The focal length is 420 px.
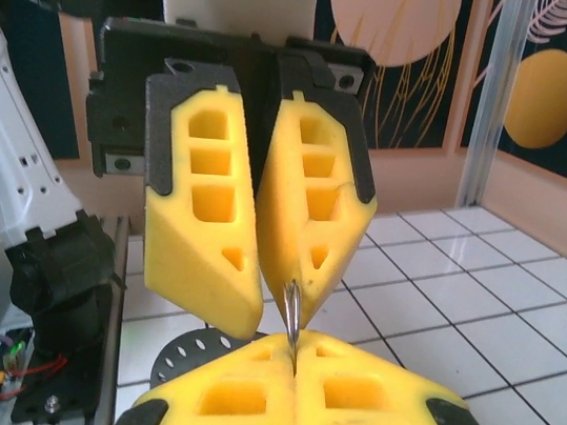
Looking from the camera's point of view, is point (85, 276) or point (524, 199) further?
point (524, 199)

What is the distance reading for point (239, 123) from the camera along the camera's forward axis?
0.112 meters

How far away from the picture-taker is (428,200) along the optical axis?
91.6 cm

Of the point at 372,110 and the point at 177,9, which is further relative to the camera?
the point at 372,110

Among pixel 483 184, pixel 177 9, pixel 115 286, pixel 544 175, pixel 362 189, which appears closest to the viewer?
pixel 362 189

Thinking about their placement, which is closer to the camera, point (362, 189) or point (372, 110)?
point (362, 189)

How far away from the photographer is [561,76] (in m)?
0.714

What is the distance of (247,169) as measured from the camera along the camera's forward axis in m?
0.106

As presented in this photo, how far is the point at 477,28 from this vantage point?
77.6 cm

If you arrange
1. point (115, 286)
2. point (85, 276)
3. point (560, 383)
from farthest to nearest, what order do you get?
1. point (115, 286)
2. point (560, 383)
3. point (85, 276)

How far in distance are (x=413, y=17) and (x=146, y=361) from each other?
0.702 meters

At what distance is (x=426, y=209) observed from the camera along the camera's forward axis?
3.035ft

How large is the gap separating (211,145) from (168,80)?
0.024 meters

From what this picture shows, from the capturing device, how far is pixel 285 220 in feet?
0.357

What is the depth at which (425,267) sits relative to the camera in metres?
0.645

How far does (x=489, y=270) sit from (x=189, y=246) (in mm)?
658

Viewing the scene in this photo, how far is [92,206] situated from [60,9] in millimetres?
555

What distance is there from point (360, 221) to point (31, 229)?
35.7 centimetres

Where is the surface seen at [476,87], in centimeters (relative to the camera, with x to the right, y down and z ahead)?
(39.1, -25.3, 83.1)

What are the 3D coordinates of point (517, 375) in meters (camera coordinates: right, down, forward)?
(0.258, 0.179, 0.458)

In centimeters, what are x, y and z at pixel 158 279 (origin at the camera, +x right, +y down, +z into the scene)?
(-3.2, 1.7, 10.6)

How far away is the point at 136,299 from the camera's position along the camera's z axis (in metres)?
0.539

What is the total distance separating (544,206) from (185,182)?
2.773 feet
